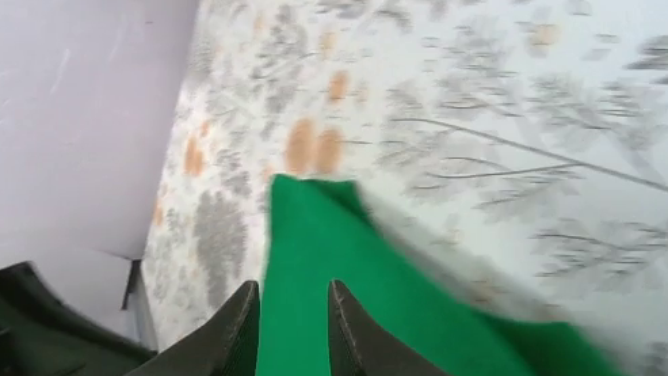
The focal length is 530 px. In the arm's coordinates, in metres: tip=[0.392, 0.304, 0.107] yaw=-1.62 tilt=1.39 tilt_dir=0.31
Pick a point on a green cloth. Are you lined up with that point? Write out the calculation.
Green cloth: at (325, 240)
Going straight down, the gripper lands at: (515, 312)
Offset right in the picture ≈ -0.100 m
Offset up in the picture ≈ 0.047 m
Picture right, in the arm's axes = (cos(yaw), sin(yaw)) = (cos(-1.62), sin(-1.62)) = (-0.049, -0.999)
Picture up, in the arm's axes = (-sin(yaw), cos(yaw)) = (0.999, -0.049)
Move = offset right × picture right + offset up × picture up = -0.100 × (-0.049, -0.999) + 0.047 × (0.999, -0.049) = (0.052, 0.098) m
New position = tip + move = (0.392, 0.304) + (0.052, 0.098) = (0.444, 0.402) m
Length of the move = √(0.052² + 0.098²) = 0.111 m
Lined up (within 0.02 m)? 0.111 ≥ 0.02, so no
